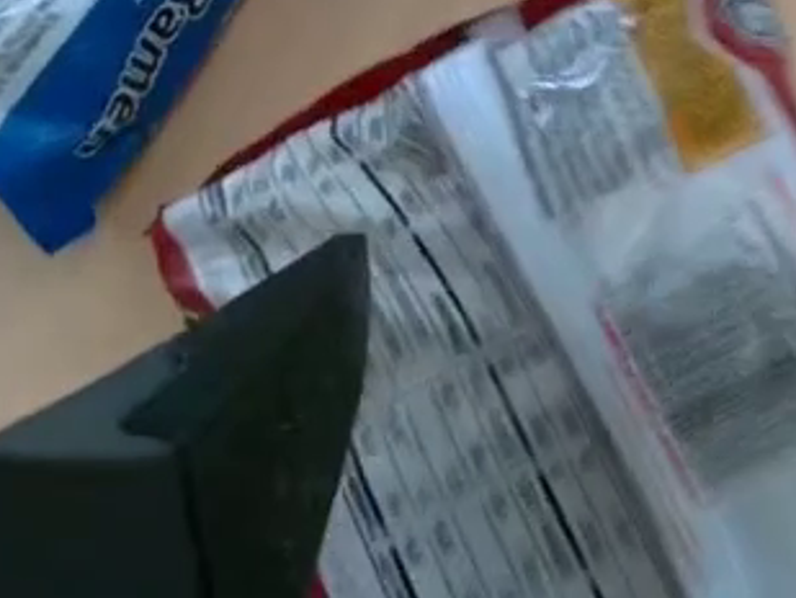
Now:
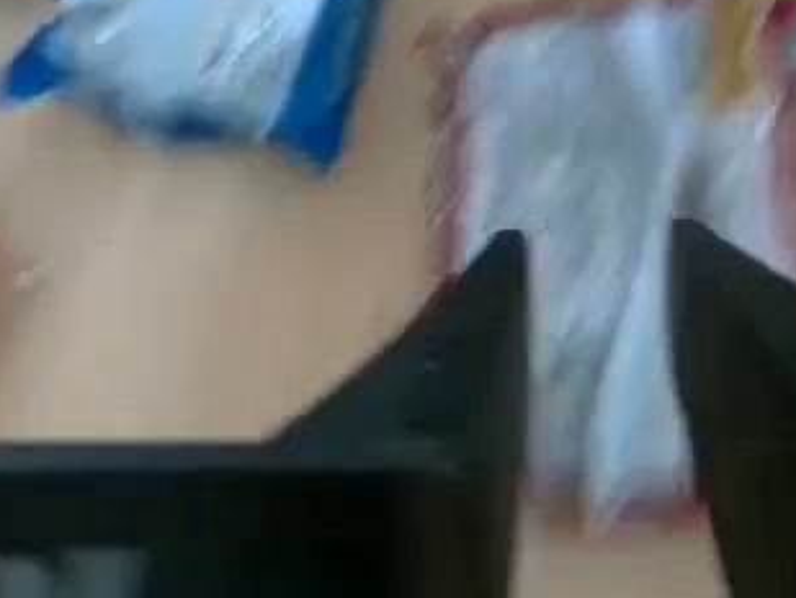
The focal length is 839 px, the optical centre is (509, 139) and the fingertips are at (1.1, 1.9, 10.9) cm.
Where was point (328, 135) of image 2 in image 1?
[69, 195]
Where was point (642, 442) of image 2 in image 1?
out of view
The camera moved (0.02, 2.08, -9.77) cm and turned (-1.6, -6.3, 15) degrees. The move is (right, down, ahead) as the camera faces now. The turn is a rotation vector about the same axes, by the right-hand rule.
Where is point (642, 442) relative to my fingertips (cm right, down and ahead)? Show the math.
Same point in image 1: out of view, so can't triangulate
Estimated depth ≈ 19.1 cm
Right of the camera = (x - centre x) × depth / focal length = (642 - 509) × 19.1 / 839 = 3.0 cm
Down from the camera = (y - centre y) × depth / focal length = (442 - 139) × 19.1 / 839 = 6.9 cm
From the fingertips = (right, down, depth) - fingertips = (3.0, 6.9, 19.1) - (1.1, 1.9, 10.9) = (1.9, 5.0, 8.2) cm
Between the fingers? no
